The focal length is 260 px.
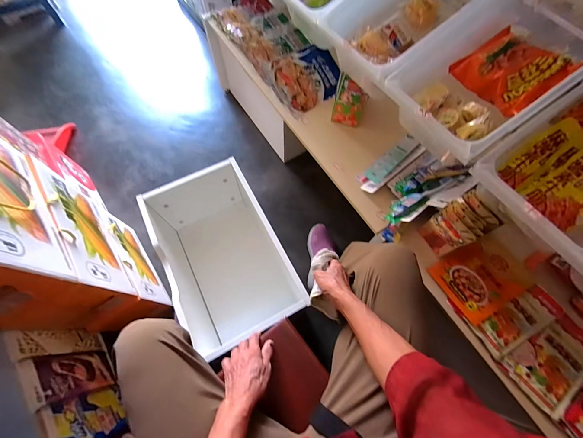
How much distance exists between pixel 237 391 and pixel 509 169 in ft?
1.905

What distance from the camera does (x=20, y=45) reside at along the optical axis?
1275 millimetres

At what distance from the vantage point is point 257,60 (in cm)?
83.3

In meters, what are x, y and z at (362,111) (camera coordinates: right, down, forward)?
(0.201, -0.304, 0.749)

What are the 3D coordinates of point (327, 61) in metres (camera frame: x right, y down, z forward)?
(0.111, -0.489, 0.823)

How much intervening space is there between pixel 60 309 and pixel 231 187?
0.565 metres

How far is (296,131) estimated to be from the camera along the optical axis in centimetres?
76.5

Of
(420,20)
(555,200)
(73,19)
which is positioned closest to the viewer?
(555,200)

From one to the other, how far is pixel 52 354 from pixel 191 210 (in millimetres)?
505

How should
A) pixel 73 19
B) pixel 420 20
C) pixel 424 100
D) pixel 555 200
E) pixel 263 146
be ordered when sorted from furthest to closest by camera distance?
pixel 73 19
pixel 263 146
pixel 420 20
pixel 424 100
pixel 555 200

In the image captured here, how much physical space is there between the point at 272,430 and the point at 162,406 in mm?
171

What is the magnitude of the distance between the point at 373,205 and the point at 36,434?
2.483ft

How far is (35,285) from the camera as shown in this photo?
1.361 ft

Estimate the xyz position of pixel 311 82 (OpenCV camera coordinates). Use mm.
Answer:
(59, -411, 797)

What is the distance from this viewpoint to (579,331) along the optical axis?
0.572 m

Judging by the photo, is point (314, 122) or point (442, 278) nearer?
point (442, 278)

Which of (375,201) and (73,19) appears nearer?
(375,201)

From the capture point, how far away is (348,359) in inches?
17.67

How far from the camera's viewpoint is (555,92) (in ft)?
1.283

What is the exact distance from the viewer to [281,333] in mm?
524

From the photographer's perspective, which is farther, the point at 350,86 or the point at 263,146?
the point at 263,146

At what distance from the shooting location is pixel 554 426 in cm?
50.4

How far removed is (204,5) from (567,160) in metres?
1.421
